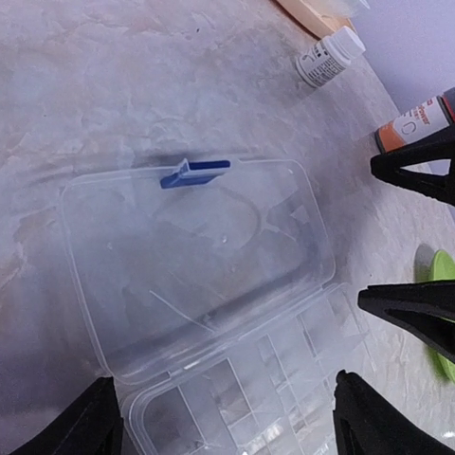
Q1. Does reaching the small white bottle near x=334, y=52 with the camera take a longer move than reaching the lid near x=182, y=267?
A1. yes

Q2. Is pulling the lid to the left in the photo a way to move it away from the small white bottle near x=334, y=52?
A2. yes

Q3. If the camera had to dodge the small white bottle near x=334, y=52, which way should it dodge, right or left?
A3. left

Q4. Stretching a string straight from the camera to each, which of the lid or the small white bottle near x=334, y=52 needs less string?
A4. the lid

